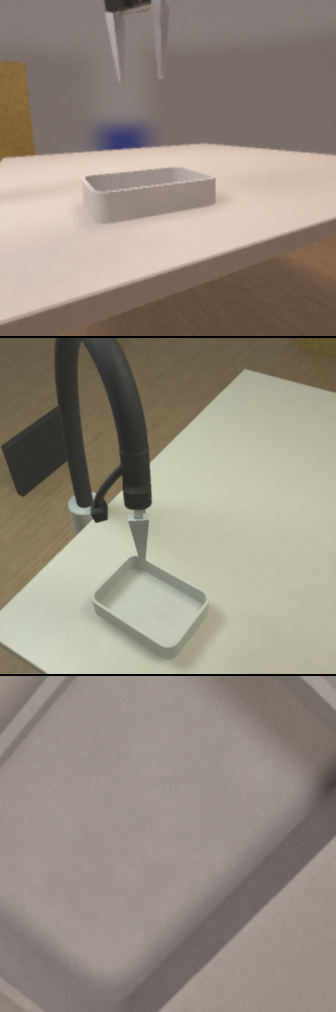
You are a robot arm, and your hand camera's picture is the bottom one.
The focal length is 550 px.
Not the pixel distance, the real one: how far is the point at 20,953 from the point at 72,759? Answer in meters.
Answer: Straight line: 0.116 meters.
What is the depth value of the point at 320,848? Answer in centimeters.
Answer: The camera is 27.8 centimeters from the point at 320,848.
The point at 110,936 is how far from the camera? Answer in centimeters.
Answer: It's 32.9 centimeters away.
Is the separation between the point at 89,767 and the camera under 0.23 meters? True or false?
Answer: false
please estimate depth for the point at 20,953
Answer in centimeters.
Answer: It's roughly 31.6 centimeters from the lens.
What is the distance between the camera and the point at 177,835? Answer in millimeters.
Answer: It's roughly 315 millimeters from the lens.
